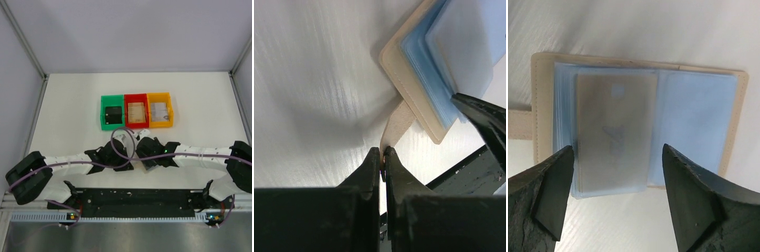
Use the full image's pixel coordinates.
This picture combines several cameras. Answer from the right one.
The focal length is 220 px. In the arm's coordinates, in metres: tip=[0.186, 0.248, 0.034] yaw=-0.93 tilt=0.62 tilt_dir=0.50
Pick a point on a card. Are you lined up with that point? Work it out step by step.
Card: at (612, 124)
Going straight down, the gripper lands at: (617, 144)
Offset right in the image ≈ -0.004 m
Offset up in the image ≈ 0.015 m
Image right, in the arm's axes = (cos(yaw), sin(yaw)) = (cos(-0.93), sin(-0.93)) = (0.598, -0.802)
Image up, in the arm's axes = (-sin(yaw), cos(yaw)) = (0.802, 0.598)
Move = offset right × image right + offset up × image up = -0.004 × (0.598, -0.802) + 0.015 × (0.802, 0.598) = (0.010, 0.012) m
New position = tip + move = (0.186, 0.248) + (0.010, 0.012) = (0.196, 0.260) m
Length of the move = √(0.010² + 0.012²) = 0.016 m
Lined up (within 0.02 m)? 0.016 < 0.02, so yes
